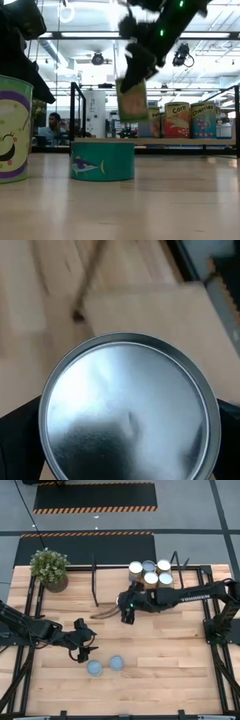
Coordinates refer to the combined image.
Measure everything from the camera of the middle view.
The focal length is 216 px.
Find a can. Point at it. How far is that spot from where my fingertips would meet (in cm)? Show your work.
Where the fingertips would meet: pixel (125, 397), depth ≈ 10.9 cm
Can: pixel (130, 406), depth ≈ 8.5 cm
Ahead = object depth − fingertip depth = 8.5 − 10.9 = -2.4 cm
Right of the fingertips ≈ -0.1 cm
Down from the fingertips ≈ -0.1 cm
Distance = √(ahead² + right² + down²) = √((-2.4)² + (-0.1)² + (-0.1)²) = 2.4 cm
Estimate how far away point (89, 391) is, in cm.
8.5
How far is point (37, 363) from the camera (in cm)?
25.2
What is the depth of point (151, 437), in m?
0.082
